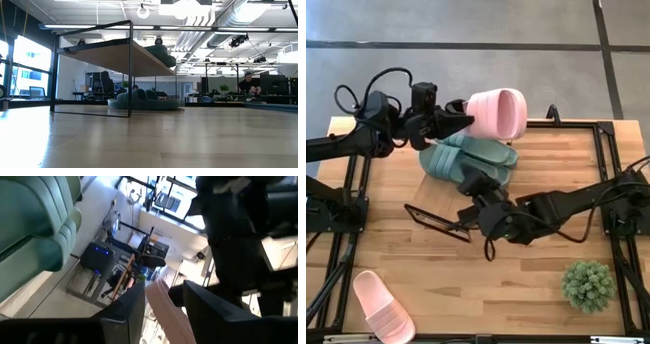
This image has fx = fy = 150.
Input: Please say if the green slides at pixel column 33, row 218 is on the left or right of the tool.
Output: Left
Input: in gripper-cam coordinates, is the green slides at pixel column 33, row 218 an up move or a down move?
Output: Up
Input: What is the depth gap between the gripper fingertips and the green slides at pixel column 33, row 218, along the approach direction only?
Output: 5.4 inches
